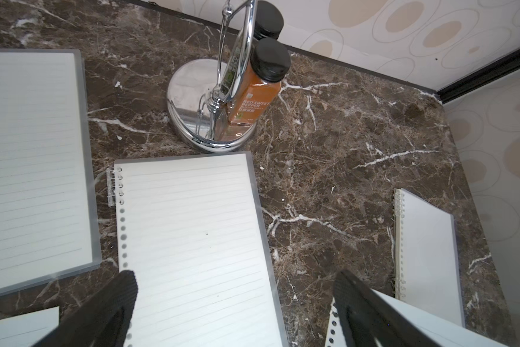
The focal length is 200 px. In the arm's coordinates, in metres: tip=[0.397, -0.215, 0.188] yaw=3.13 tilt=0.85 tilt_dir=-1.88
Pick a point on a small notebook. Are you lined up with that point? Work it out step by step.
Small notebook: pixel (427, 286)
Where the gripper would land if lowered straight down: (190, 256)
Gap right in the picture ≈ 0.412 m
Gap up in the picture ≈ -0.053 m
Picture right, in the arm's axes = (cos(yaw), sin(yaw)) = (cos(3.13), sin(3.13)) = (-1.000, 0.012)
Picture up, in the arm's axes = (-sin(yaw), cos(yaw)) = (-0.012, -1.000)
Move = gap right × picture right + gap up × picture up = 0.412 × (-1.000, 0.012) + (-0.053) × (-0.012, -1.000) = (-0.411, 0.058) m
New position = tip + move = (0.397, -0.215) + (-0.411, 0.058) = (-0.014, -0.157) m
Distance to move = √((-0.411)² + 0.058²) = 0.415 m
Lined up (within 0.02 m)? 0.415 ≥ 0.02, so no
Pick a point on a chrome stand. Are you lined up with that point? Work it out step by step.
Chrome stand: pixel (197, 100)
Where the gripper would land if lowered straight down: (190, 256)
Gap right in the picture ≈ -0.006 m (measured in the arm's xy plane; from this camera angle, the point appears right of the landing spot)
Gap up in the picture ≈ 0.197 m
Picture right, in the arm's axes = (cos(yaw), sin(yaw)) = (cos(3.13), sin(3.13)) = (-1.000, 0.012)
Picture up, in the arm's axes = (-sin(yaw), cos(yaw)) = (-0.012, -1.000)
Move = gap right × picture right + gap up × picture up = -0.006 × (-1.000, 0.012) + 0.197 × (-0.012, -1.000) = (0.004, -0.197) m
New position = tip + move = (0.397, -0.215) + (0.004, -0.197) = (0.401, -0.412) m
Distance to move = √(0.004² + (-0.197)²) = 0.197 m
Lined up (within 0.02 m)? 0.197 ≥ 0.02, so no
